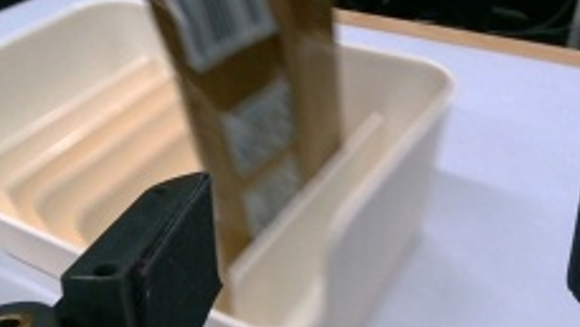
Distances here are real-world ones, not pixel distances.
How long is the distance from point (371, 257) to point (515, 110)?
0.217m

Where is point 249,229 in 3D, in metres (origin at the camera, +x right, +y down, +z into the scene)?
(-0.015, 0.025, 0.209)

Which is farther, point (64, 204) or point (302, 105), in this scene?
point (64, 204)

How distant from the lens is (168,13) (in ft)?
0.533

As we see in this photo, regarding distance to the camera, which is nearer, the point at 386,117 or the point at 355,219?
the point at 355,219

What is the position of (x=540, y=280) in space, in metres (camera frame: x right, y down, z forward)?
(0.123, 0.057, 0.257)

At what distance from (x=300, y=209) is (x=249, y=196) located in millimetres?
27

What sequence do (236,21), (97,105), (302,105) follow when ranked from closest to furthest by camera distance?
(236,21)
(302,105)
(97,105)

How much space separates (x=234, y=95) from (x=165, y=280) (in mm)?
108

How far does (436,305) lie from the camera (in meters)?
0.252

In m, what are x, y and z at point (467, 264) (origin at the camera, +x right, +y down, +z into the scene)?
(0.090, 0.051, 0.269)

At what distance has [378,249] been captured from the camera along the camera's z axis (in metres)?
0.227

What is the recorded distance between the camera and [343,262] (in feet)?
0.617

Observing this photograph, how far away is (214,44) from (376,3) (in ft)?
6.202

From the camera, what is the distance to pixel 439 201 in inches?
12.18

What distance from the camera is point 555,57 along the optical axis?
473mm

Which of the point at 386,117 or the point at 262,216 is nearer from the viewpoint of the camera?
the point at 262,216

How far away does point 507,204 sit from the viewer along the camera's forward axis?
303 millimetres

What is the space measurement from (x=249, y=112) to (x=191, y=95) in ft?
0.070

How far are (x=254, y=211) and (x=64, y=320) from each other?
13.6cm

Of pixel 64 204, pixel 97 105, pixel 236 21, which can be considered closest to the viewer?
pixel 236 21

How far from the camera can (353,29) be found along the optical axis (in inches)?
20.39

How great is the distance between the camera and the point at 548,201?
0.987 ft
